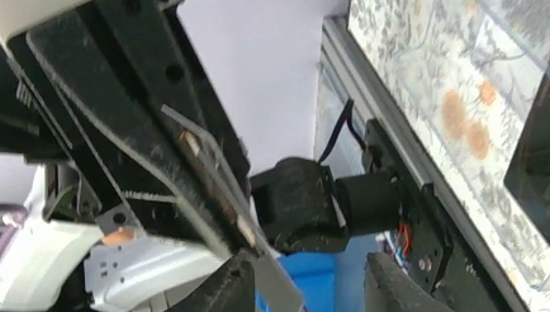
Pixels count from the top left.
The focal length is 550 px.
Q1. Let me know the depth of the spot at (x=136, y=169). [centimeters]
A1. 24.6 cm

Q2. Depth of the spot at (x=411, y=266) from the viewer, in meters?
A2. 0.547 m

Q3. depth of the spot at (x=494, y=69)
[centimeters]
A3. 37.4 cm

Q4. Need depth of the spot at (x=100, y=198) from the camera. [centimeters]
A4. 26.1 cm

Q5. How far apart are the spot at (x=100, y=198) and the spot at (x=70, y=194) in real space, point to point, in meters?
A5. 0.117 m

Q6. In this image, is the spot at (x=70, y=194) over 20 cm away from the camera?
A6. Yes

